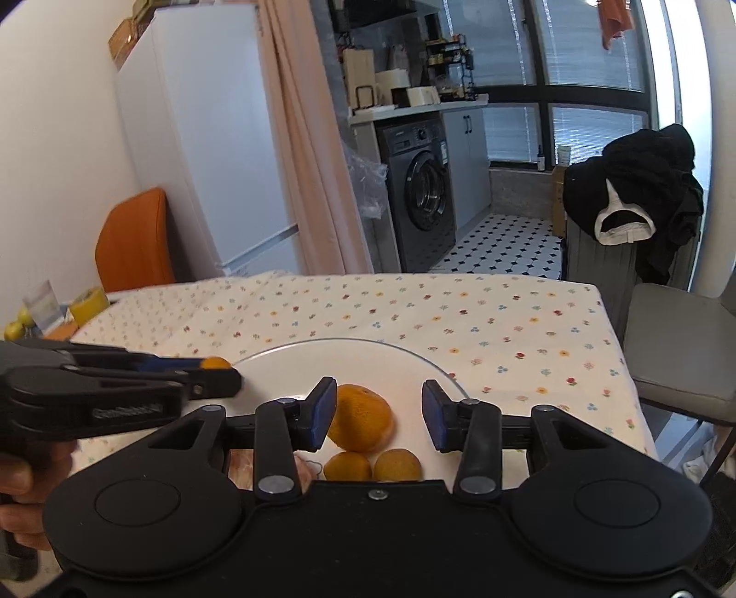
- Which of the two, the spot at column 301, row 216 or the spot at column 121, row 344, is further from the camera?
(A) the spot at column 121, row 344 (B) the spot at column 301, row 216
- B
- Let me know the depth of the spot at column 329, row 127.
(A) 2651 mm (B) 1706 mm (C) 707 mm (D) 1098 mm
- D
- Let me know the depth of the spot at column 476, row 200.
(A) 3607 mm (B) 1487 mm (C) 2316 mm
- C
- depth from camera for the spot at column 134, row 221
(A) 533 mm (B) 979 mm
- B
